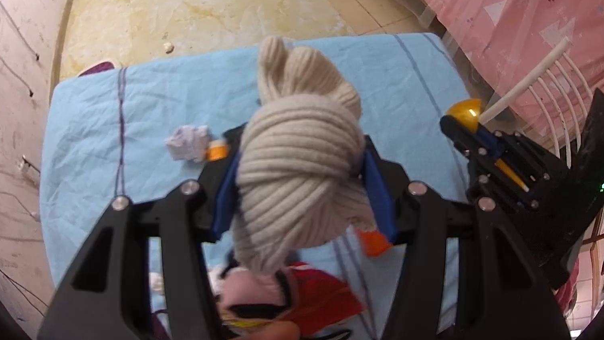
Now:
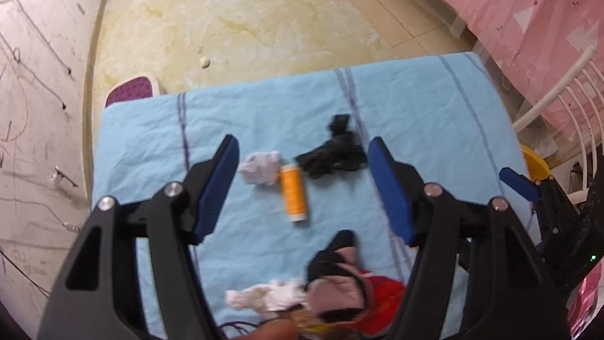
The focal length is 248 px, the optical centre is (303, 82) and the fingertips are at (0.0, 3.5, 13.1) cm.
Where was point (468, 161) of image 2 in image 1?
[423, 146]
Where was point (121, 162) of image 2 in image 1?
[64, 138]
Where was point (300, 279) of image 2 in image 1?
[223, 266]
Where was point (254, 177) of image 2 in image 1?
[181, 152]
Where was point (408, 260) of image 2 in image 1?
[352, 253]
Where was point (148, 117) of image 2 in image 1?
[91, 93]
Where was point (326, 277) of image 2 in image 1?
[244, 264]
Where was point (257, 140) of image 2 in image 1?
[190, 115]
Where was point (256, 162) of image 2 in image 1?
[182, 136]
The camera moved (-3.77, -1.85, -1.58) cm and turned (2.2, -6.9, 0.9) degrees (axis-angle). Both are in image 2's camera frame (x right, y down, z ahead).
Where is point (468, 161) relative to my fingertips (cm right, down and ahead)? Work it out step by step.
In image 1: (423, 146)
Lens distortion: too large to triangulate
Estimated depth ≈ 24.7 cm
Right of the camera ≈ 20.5 cm
Down from the camera ≈ 9.8 cm
From the fingertips = (right, down, depth) - fingertips = (20.5, 9.8, 24.7) - (0.0, 3.5, 13.1) = (20.5, 6.3, 11.6) cm
If I closed now, would that point be between the fingertips? no
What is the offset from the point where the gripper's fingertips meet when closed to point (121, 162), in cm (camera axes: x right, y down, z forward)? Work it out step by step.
In image 1: (64, 138)
Lens distortion: too large to triangulate
Estimated depth ≈ 23.1 cm
Right of the camera ≈ -22.3 cm
Down from the camera ≈ 9.8 cm
From the fingertips = (right, down, depth) - fingertips = (-22.3, 9.8, 23.1) - (0.0, 3.5, 13.1) = (-22.3, 6.3, 10.0) cm
If I closed now, would that point be between the fingertips? no
